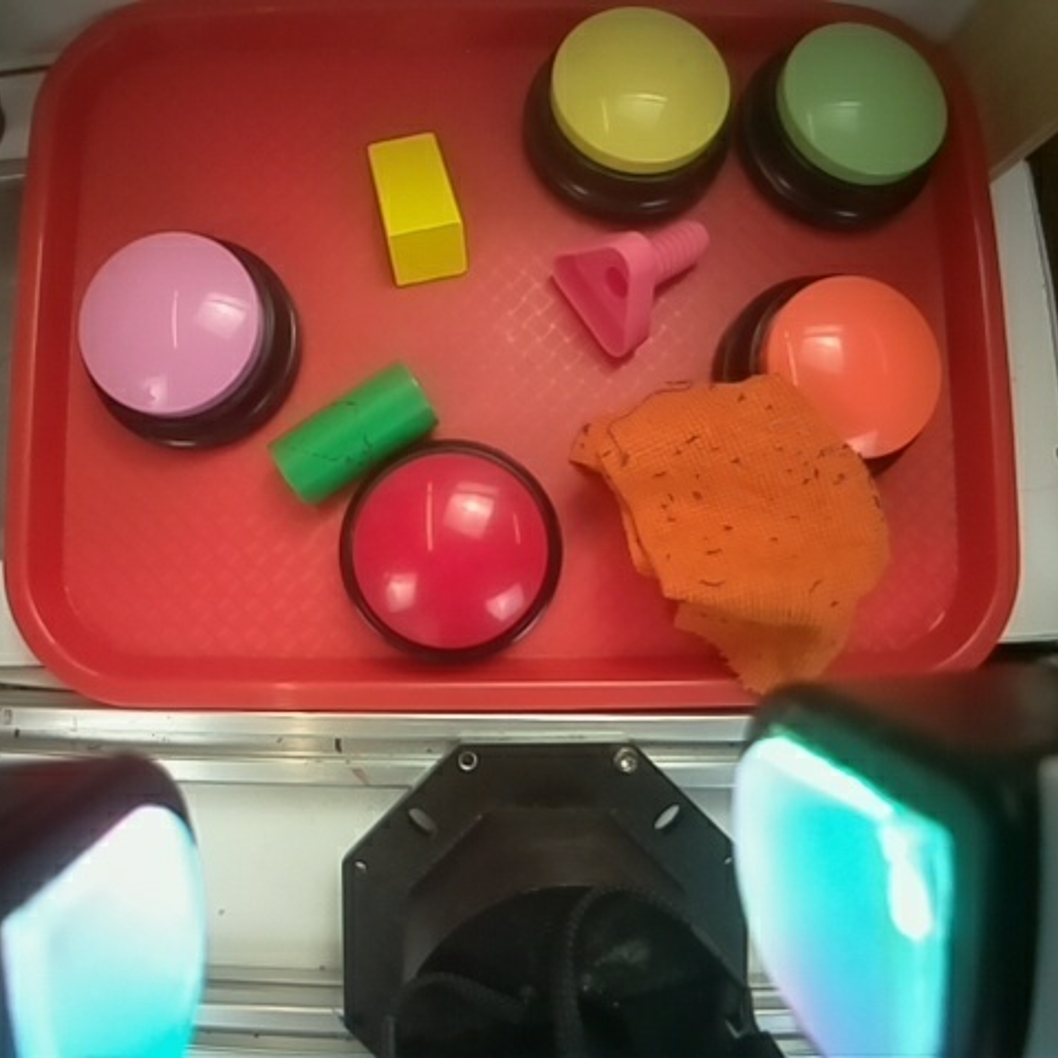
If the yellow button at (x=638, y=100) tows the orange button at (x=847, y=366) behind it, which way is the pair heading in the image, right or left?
Left
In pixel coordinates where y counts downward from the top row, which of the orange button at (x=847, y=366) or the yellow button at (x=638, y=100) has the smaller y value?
The yellow button
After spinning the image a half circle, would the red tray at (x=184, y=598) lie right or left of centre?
Right
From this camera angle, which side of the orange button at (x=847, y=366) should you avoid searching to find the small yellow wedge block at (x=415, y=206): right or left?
Right
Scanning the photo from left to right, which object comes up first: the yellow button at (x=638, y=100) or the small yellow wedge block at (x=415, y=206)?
The small yellow wedge block
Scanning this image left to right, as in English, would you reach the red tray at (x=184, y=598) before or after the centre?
Before
